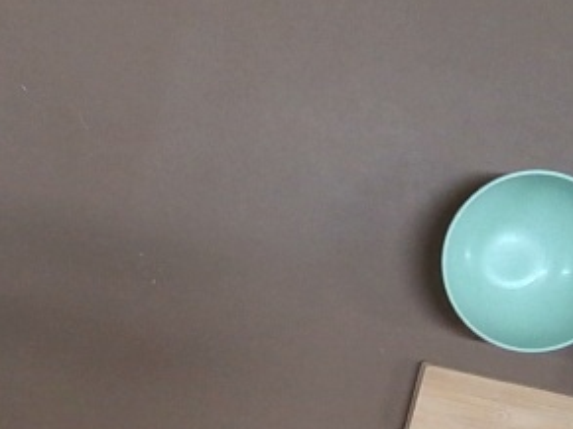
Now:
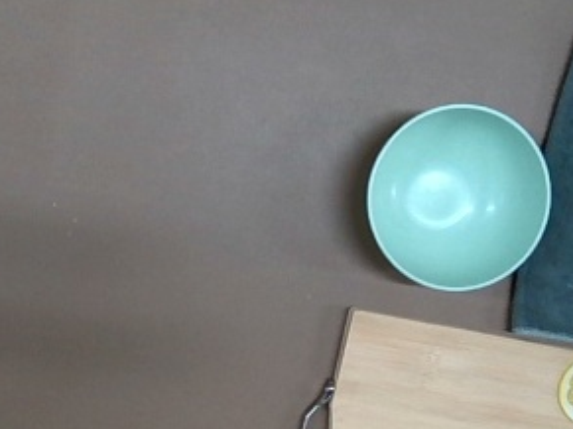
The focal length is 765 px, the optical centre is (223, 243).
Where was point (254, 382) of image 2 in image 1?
out of view
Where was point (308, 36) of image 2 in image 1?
[387, 100]
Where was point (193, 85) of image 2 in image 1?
[276, 146]
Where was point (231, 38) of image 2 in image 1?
[313, 102]
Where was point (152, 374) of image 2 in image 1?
[228, 419]
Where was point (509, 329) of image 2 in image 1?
out of view
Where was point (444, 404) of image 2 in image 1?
out of view
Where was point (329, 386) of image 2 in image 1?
out of view
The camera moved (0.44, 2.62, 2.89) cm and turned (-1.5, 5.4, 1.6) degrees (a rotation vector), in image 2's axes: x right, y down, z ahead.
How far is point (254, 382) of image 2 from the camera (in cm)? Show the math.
In image 1: out of view, so can't triangulate
Depth ≈ 59.9 cm
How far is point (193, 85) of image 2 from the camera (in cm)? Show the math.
In image 1: (276, 146)
Lens distortion: small
Without the rotation = (276, 146) rotated by (1.5, -5.4, -1.6) degrees = (201, 125)
Parallax in y = 125 - 85 = 40 px
Pixels from centre = 125 - 243 = -118 px
Depth = (focal length · move down - pixels from centre · move ahead) / parallax = (765 · 2.62 - (-118) · 2.89) / 40 = (2004.3 - (-341.02)) / 40 = 2345.32 / 40 = 58.6 cm
